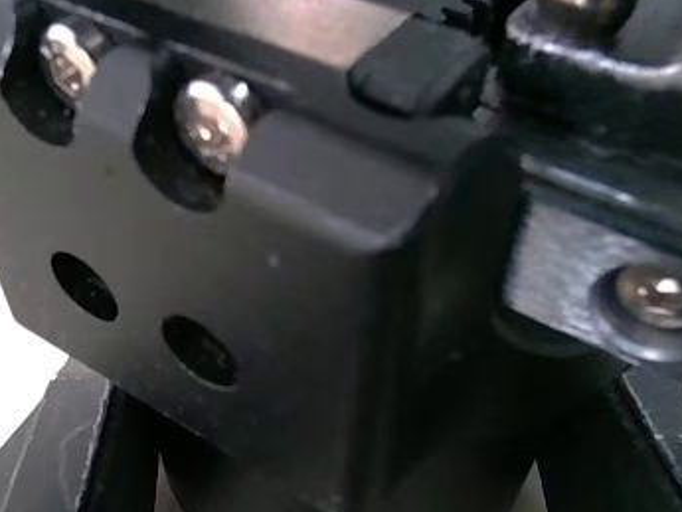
point [627, 471] or point [161, 471] farther away	Point [161, 471]
point [609, 471] camera depth	7.0cm
point [499, 321] depth from viewpoint	5.1cm
